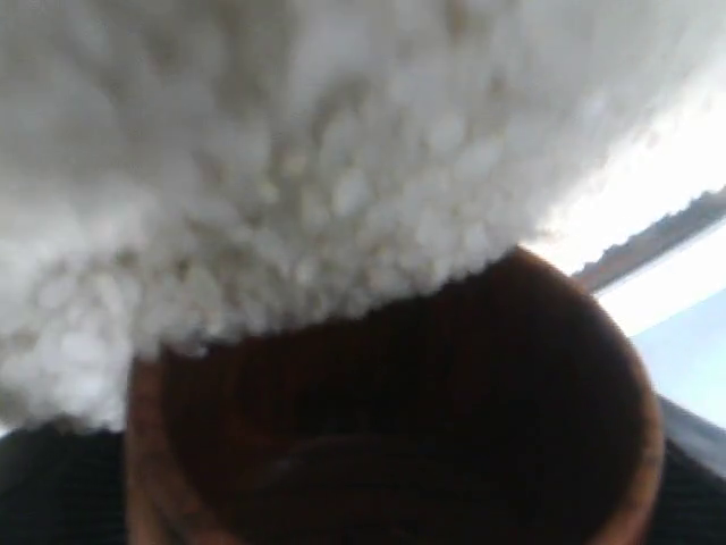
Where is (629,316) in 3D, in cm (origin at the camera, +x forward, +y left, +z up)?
(34.8, -16.5, -4.0)

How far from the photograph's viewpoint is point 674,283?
320 millimetres

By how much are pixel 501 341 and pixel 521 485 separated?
28mm

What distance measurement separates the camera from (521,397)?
0.109 m

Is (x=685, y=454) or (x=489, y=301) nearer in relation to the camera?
(x=685, y=454)

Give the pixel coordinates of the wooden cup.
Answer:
[386, 432]

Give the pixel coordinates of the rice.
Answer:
[284,170]

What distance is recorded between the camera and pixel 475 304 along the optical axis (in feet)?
0.362

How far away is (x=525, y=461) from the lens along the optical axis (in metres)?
0.108

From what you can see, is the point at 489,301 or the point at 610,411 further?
the point at 489,301

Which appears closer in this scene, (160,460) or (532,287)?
(160,460)

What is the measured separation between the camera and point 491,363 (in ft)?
0.369

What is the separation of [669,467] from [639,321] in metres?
0.329

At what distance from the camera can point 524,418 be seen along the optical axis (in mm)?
108

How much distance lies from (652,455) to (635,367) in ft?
0.049

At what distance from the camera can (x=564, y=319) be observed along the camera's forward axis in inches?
3.90

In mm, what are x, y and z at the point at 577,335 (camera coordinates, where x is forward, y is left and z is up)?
(97, -37, -15)

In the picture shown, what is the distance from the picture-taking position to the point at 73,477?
71 mm

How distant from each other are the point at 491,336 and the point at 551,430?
2.0cm
